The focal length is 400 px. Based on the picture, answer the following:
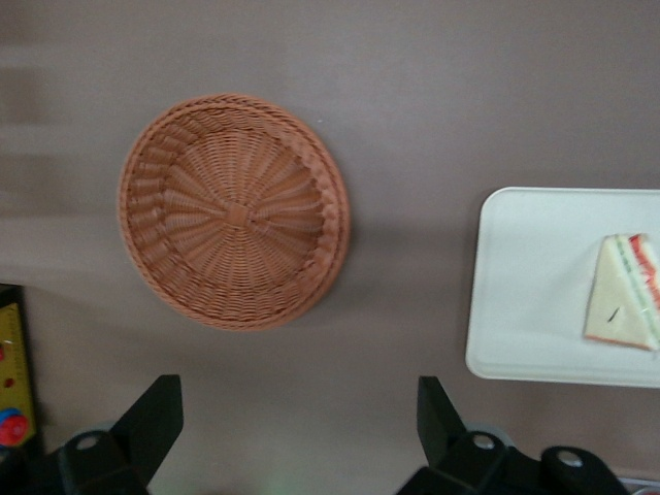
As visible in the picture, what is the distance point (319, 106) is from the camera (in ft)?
1.63

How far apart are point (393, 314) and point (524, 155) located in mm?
264

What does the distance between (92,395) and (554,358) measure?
0.70 m

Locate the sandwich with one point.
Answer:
[625, 305]

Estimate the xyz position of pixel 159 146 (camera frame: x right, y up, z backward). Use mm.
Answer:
(-213, 130, -489)

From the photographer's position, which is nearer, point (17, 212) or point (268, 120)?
point (268, 120)

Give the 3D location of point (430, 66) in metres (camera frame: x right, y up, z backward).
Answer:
(0.117, 0.223, -0.476)

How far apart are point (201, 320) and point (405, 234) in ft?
0.96

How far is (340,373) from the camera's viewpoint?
58.7 cm

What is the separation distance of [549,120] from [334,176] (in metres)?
0.27

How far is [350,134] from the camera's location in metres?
0.50

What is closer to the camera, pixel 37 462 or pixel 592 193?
pixel 37 462

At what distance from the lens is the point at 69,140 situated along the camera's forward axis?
54.1cm

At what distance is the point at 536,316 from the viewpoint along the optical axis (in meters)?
0.54

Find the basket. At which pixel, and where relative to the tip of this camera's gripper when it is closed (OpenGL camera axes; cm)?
(234, 209), offset (-11.7, 10.9, -36.2)

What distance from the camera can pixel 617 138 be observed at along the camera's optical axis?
1.560ft

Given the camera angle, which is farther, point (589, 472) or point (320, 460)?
point (320, 460)

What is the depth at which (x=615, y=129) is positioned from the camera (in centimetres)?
47.3

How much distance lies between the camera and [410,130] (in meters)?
0.49
